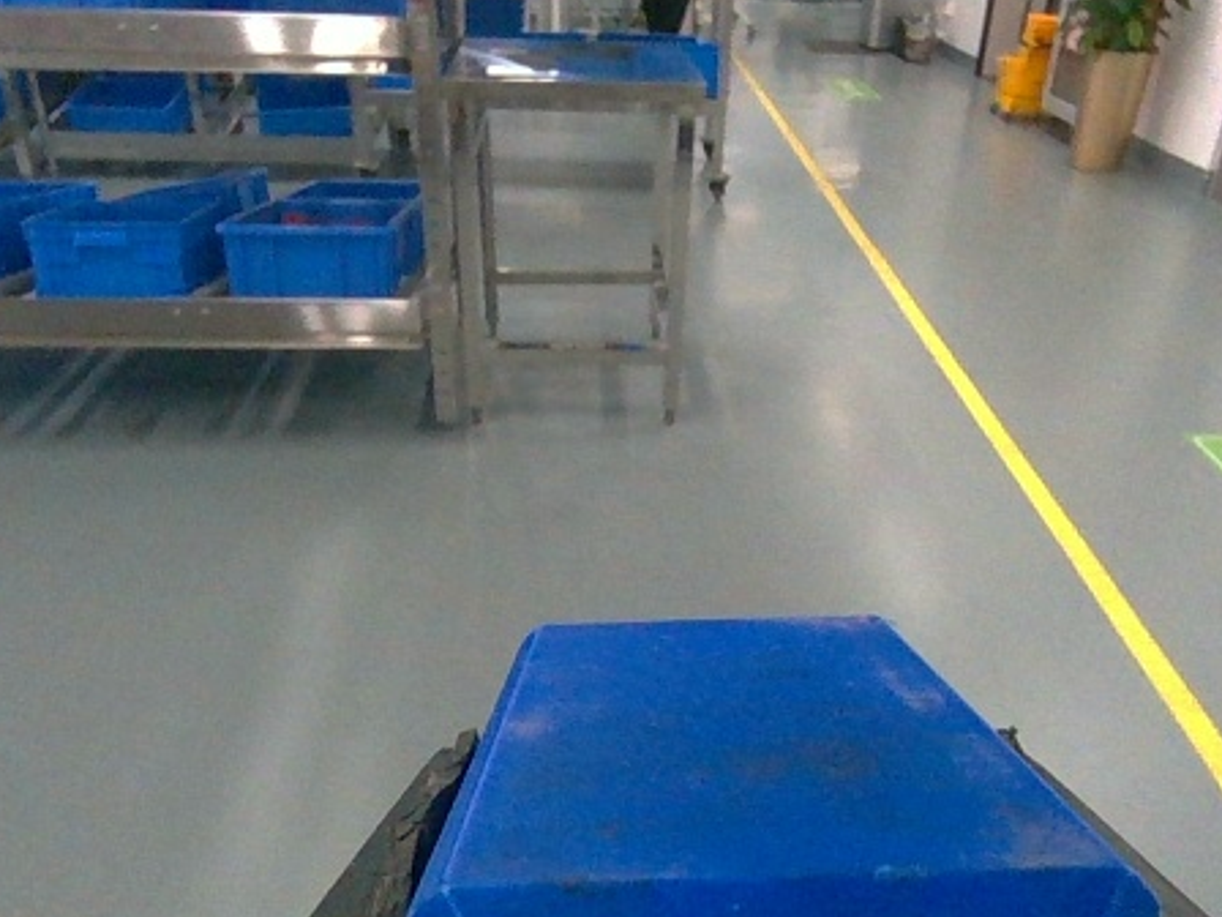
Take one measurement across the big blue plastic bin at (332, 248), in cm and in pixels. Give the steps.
Physical size ≈ 35.3 cm
Endpoints: (227, 248), (405, 248)
Size in pixels = 405 - 227 = 178 px
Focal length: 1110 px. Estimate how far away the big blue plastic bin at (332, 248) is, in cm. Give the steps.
Distance = focal length * physical size / size in pixels = 1110 * 35.3 / 178 = 220.1 cm
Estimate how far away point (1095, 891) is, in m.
0.073
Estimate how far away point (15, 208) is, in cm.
242.7
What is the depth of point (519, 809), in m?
0.075
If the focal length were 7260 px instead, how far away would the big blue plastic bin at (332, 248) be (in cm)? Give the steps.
Distance = focal length * physical size / size in pixels = 7260 * 35.3 / 178 = 1439.8 cm
